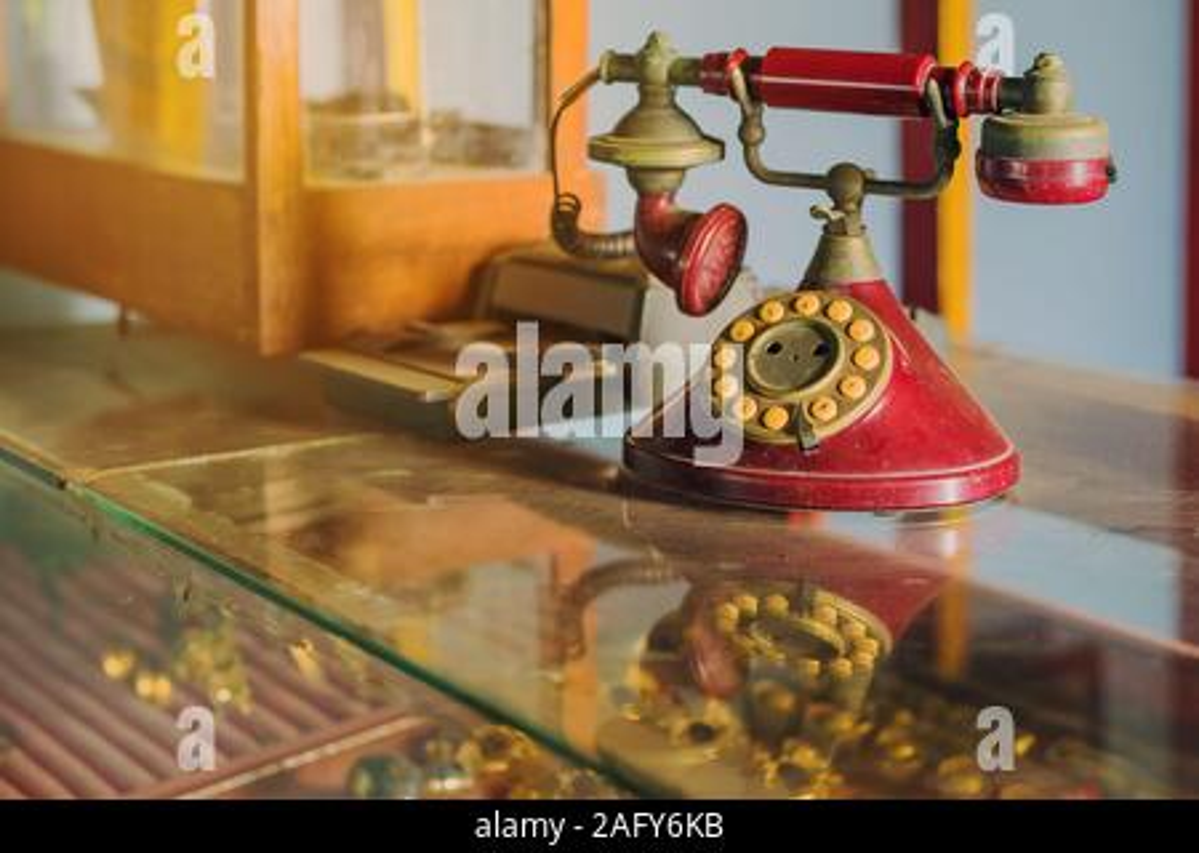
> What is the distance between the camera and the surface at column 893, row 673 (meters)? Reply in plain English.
1.25 metres, roughly.
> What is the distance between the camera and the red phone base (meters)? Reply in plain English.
1.45 metres, roughly.
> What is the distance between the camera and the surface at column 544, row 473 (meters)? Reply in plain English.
1.57 metres, roughly.
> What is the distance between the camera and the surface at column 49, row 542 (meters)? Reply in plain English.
1.54 metres, roughly.
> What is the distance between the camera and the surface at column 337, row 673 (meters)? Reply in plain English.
1.31 metres, roughly.
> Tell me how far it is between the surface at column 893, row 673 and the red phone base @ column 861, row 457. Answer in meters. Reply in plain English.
0.22 metres or so.
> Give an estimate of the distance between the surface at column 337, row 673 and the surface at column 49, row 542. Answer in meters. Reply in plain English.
It comes to 0.29 metres.
